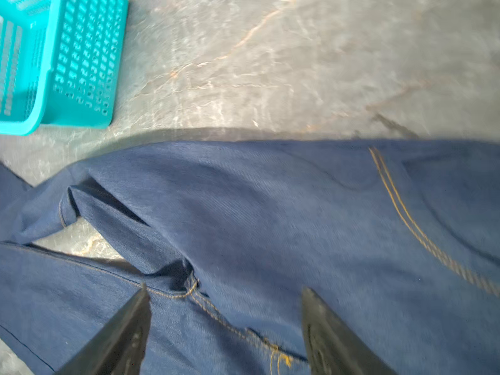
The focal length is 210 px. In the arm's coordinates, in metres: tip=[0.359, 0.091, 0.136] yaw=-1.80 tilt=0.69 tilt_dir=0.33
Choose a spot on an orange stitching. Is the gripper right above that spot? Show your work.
Orange stitching: pixel (470, 276)
Going straight down, the gripper lands at: (270, 250)
Offset right in the picture ≈ 0.140 m
Offset up in the picture ≈ -0.009 m
Picture right, in the arm's axes = (cos(yaw), sin(yaw)) = (cos(-1.80), sin(-1.80)) = (-0.227, -0.974)
Picture up, in the arm's axes = (-sin(yaw), cos(yaw)) = (0.974, -0.227)
Move = offset right × picture right + offset up × picture up = 0.140 × (-0.227, -0.974) + (-0.009) × (0.974, -0.227) = (-0.041, -0.134) m
Target = tip + move = (0.359, 0.091) + (-0.041, -0.134) = (0.318, -0.043) m
Distance to move = √((-0.041)² + (-0.134)²) = 0.140 m
Lined up (within 0.02 m)? 0.140 ≥ 0.02, so no
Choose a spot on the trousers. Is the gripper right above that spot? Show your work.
Trousers: pixel (387, 224)
Going straight down, the gripper lands at: (270, 250)
Offset right in the picture ≈ 0.094 m
Offset up in the picture ≈ 0.025 m
Picture right, in the arm's axes = (cos(yaw), sin(yaw)) = (cos(-1.80), sin(-1.80)) = (-0.227, -0.974)
Picture up, in the arm's axes = (-sin(yaw), cos(yaw)) = (0.974, -0.227)
Move = offset right × picture right + offset up × picture up = 0.094 × (-0.227, -0.974) + 0.025 × (0.974, -0.227) = (0.003, -0.097) m
Target = tip + move = (0.359, 0.091) + (0.003, -0.097) = (0.362, -0.006) m
Distance to move = √(0.003² + (-0.097)²) = 0.097 m
Lined up (within 0.02 m)? 0.097 ≥ 0.02, so no
